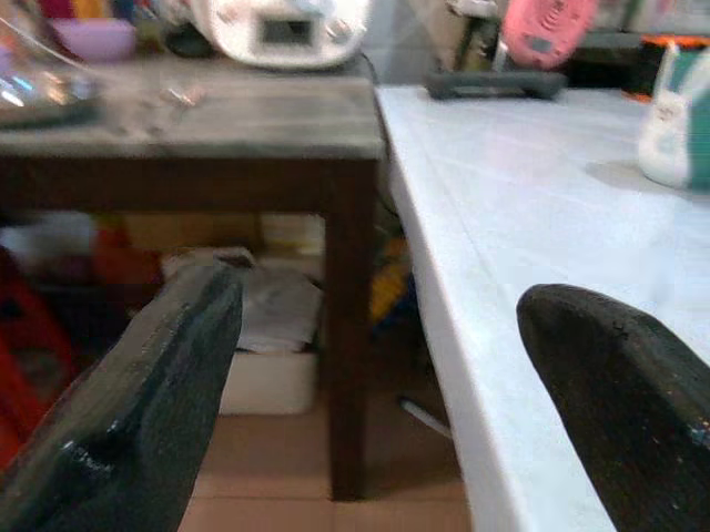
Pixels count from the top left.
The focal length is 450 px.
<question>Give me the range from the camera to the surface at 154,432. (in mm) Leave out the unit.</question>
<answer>62</answer>
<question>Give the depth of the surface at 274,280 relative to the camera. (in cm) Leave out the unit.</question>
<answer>103.1</answer>
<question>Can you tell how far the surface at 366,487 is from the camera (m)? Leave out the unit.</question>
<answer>0.912</answer>
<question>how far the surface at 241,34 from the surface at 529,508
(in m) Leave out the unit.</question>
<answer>0.860</answer>
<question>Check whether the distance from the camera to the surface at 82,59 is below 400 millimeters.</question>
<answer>no</answer>
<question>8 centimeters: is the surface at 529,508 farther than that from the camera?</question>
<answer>yes</answer>
